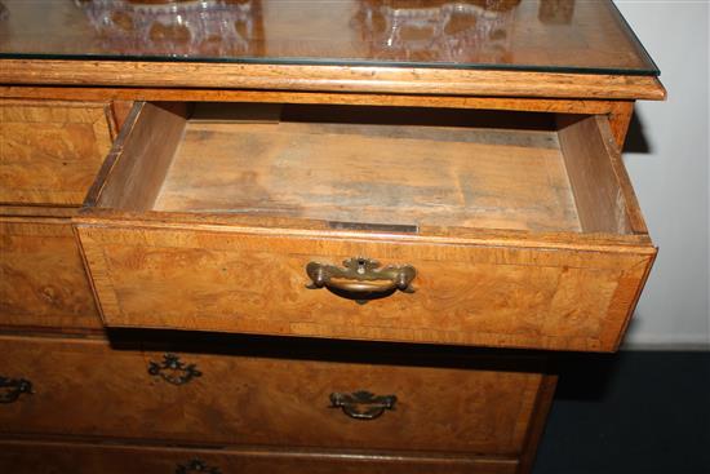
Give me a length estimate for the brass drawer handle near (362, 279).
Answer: 8.7 centimetres end to end.
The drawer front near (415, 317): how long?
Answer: I'd put the drawer front near (415, 317) at 45.7 centimetres.
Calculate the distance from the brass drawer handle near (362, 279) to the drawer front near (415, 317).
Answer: I get 7.2 centimetres.
